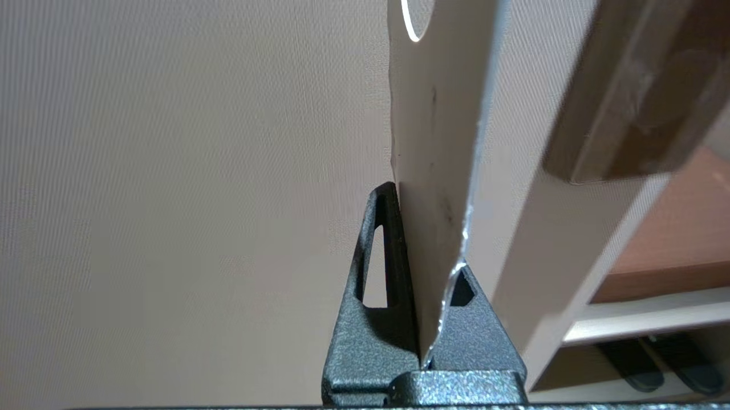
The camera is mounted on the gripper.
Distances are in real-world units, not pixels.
Question: Point [118, 185] and point [538, 123]: distance?
Answer: 21.7 cm.

Question: Is point [134, 218] more remote from the camera than point [488, 223]? (yes/no)
Answer: No.

Question: Is distance camera to point [538, 123] smaller than 10 cm? (yes/no)
Answer: No.

Question: Between point [118, 185] and point [518, 230], how much farther out is the latter?
Answer: 7.3 cm.

Question: Estimate the distance from the camera to point [233, 358].
Answer: 29.8 cm.

Question: How far off is point [725, 151] from whoever took this picture?
Answer: 79.8 cm.

